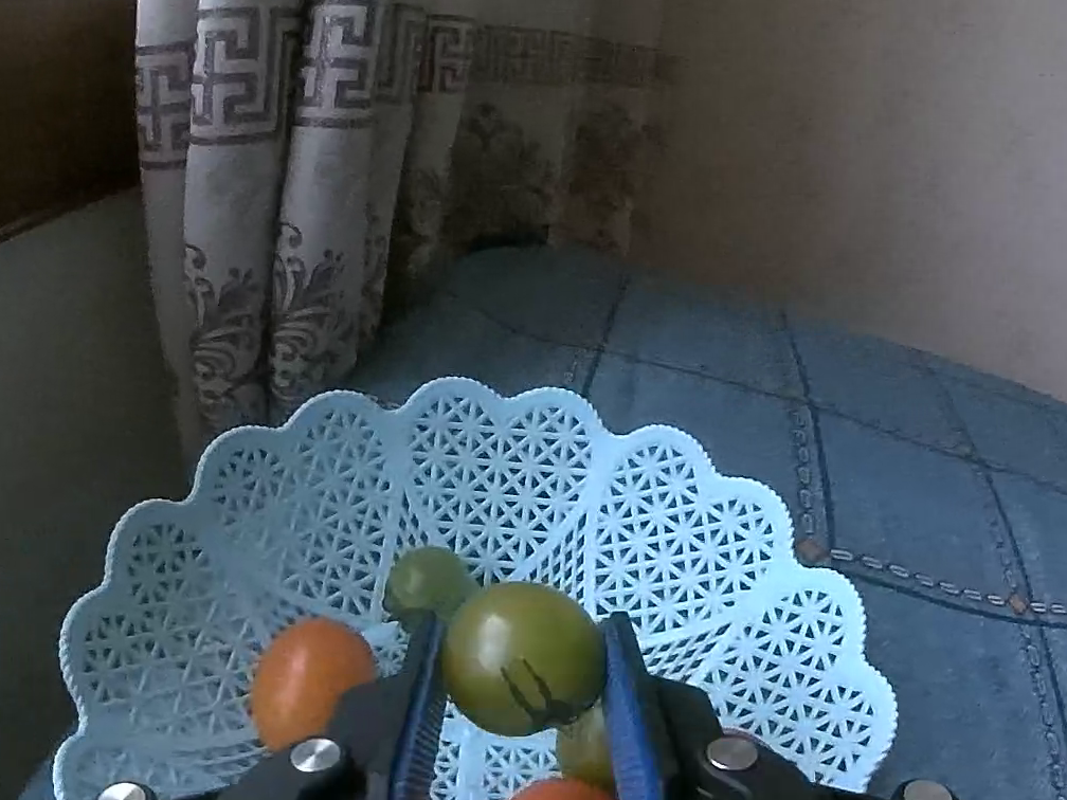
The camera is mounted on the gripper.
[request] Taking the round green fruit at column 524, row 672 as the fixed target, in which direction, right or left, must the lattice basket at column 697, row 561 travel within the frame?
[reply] left
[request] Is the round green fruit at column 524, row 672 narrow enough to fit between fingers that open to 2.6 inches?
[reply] Yes
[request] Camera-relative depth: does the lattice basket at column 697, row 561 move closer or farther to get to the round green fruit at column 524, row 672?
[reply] closer
